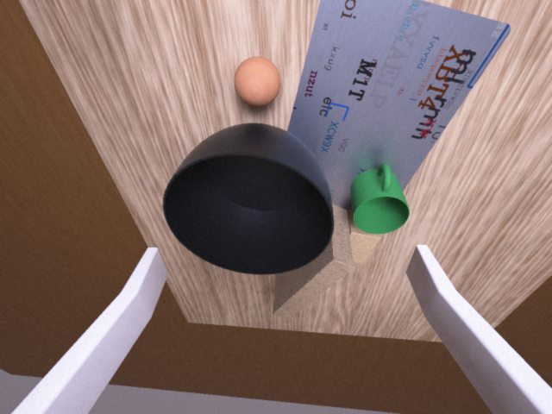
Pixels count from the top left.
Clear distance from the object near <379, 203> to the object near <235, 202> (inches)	1.5in
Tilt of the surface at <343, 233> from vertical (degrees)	0 degrees
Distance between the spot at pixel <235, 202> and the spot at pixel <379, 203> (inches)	10.0in
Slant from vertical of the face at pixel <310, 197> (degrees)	25 degrees
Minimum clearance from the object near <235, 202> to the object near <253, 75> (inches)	0.9in
